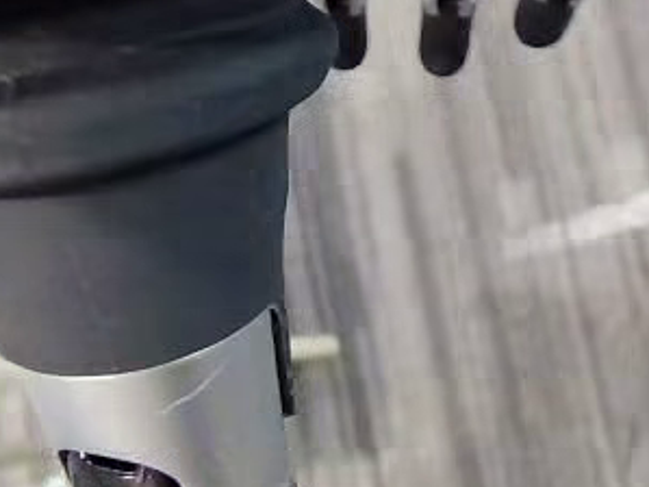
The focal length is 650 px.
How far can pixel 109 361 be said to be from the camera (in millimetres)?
58

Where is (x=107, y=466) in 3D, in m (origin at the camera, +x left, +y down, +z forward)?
(0.020, 0.021, 0.063)

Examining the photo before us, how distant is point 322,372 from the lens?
788 mm

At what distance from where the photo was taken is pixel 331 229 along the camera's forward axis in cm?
78.7

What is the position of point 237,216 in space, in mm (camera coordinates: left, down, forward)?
(7, -2, 57)

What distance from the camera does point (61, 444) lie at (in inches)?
2.51

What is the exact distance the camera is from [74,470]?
0.213 ft

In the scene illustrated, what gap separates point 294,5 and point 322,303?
29.14 inches

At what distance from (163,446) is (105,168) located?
0.027 metres

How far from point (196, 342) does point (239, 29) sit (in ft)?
0.088

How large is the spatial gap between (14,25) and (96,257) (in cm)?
1.8

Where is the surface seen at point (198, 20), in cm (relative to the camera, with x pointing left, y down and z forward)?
(0.9, -1.7, 5.0)

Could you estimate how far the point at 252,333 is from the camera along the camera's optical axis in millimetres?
63

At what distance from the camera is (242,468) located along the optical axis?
0.066 m

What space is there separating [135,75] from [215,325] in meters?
0.023

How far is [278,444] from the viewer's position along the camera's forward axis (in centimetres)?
7.1

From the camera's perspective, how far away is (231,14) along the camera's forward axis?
51mm
